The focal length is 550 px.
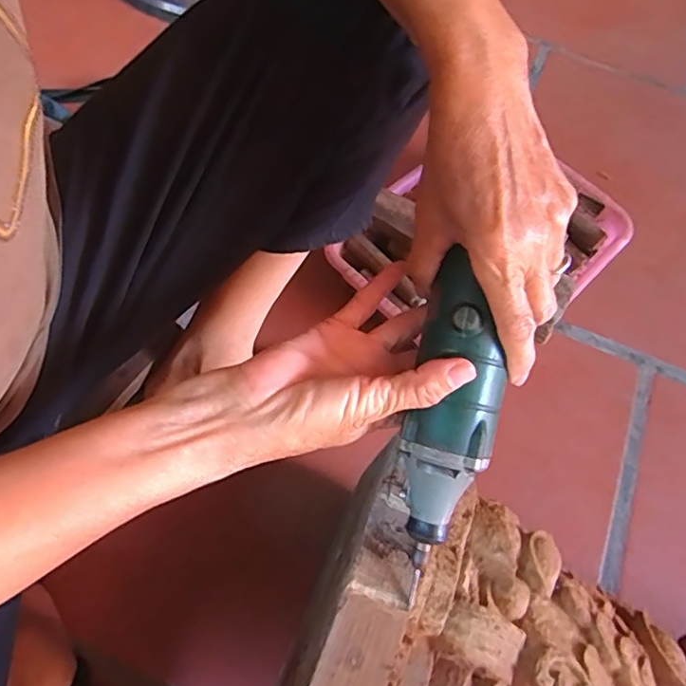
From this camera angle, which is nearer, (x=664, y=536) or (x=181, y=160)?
(x=181, y=160)

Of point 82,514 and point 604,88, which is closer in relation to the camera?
point 82,514

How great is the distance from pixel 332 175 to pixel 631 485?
474mm

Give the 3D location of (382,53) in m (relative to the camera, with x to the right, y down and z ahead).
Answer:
(0.023, -0.166, 0.312)

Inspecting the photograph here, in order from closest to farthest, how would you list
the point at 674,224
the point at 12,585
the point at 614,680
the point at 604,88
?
the point at 12,585 < the point at 614,680 < the point at 674,224 < the point at 604,88

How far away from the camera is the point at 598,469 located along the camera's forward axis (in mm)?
606

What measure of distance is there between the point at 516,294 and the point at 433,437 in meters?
0.088

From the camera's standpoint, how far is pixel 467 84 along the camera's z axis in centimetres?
26.0

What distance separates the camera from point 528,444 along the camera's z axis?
60.9cm

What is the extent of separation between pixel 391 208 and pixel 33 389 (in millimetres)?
384

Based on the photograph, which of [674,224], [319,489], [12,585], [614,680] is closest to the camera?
[12,585]

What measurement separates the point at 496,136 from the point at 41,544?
0.949 feet

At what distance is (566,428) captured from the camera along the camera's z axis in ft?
2.035

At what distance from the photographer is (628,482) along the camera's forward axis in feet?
1.970

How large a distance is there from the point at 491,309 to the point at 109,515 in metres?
0.219

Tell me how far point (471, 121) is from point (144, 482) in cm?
23.8

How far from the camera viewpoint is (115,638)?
19.37 inches

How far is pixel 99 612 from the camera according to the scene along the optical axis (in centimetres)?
50.1

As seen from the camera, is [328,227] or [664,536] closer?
[328,227]

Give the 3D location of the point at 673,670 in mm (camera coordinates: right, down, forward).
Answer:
(220, 218, 372)

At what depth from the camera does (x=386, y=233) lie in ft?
1.978

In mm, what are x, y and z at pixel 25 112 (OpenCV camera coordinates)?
(-125, -91, 213)

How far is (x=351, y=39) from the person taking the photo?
31.3 cm
